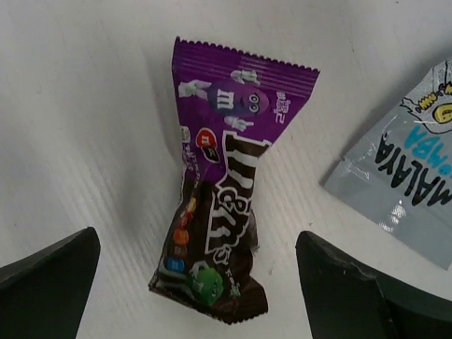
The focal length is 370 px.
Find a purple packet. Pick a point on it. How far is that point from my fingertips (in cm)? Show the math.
Where the fingertips would meet: at (196, 239), depth ≈ 14.9 cm
Purple packet: at (237, 97), depth ≈ 15.6 cm
Forward = object depth − fingertip depth = 15.6 − 14.9 = 0.7 cm
Right of the fingertips ≈ 1.7 cm
Down from the fingertips ≈ -6.0 cm
Total distance = √(forward² + right² + down²) = √(0.7² + 1.7² + (-6.0)²) = 6.3 cm
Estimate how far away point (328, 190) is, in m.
0.19
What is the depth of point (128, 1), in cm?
17.2
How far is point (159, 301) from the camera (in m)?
0.20
